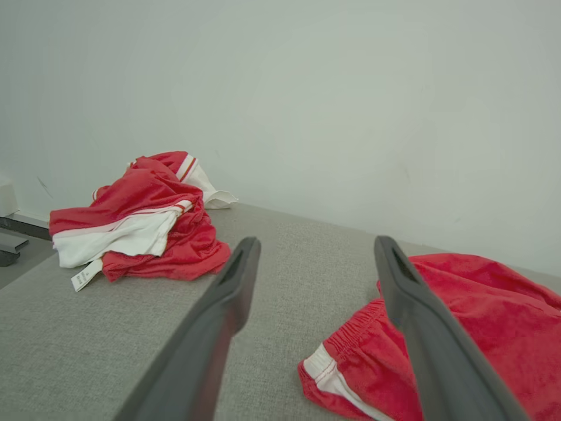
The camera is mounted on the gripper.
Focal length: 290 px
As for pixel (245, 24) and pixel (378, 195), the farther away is pixel (378, 195).
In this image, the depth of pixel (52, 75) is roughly 642 millimetres.
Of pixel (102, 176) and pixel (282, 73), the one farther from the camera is pixel (102, 176).
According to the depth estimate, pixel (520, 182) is 549 millimetres from the camera.
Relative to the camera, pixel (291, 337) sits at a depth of 240 millimetres.
